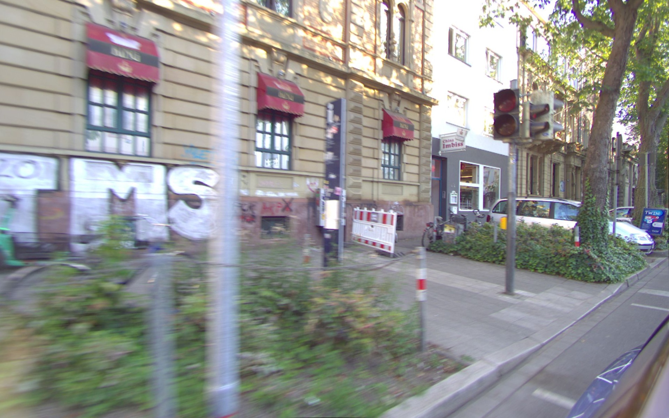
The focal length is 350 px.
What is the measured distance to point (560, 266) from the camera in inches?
281

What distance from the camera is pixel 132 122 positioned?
7005mm

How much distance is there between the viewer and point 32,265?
2991mm

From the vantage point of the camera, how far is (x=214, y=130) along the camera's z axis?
26.3ft

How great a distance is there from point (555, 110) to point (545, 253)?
336 centimetres

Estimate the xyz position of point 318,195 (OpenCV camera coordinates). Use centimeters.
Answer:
(-32, -25, 974)

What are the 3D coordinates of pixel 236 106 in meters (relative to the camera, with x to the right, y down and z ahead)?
(-0.60, -0.61, 2.21)

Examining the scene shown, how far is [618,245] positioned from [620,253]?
3.73 feet

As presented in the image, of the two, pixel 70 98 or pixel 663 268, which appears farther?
pixel 663 268

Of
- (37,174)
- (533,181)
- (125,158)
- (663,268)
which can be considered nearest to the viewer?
(37,174)

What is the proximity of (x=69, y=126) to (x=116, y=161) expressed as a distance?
914 mm

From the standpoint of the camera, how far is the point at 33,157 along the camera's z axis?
5.98 m

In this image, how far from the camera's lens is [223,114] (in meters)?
2.19

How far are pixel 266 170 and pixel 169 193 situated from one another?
2.39 meters

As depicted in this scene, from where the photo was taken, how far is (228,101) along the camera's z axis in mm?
2202

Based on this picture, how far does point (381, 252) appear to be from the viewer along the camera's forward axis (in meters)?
8.76

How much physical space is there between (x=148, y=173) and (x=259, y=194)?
8.34 ft

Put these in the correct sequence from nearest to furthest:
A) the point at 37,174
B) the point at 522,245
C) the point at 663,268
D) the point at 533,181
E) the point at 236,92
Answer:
1. the point at 236,92
2. the point at 37,174
3. the point at 522,245
4. the point at 663,268
5. the point at 533,181

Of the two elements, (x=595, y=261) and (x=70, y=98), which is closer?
(x=70, y=98)

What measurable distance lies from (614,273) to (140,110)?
388 inches

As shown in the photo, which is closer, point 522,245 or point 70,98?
point 70,98

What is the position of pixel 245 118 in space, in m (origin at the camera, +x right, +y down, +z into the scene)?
(-0.55, -0.54, 2.25)

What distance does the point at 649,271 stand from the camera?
806 cm
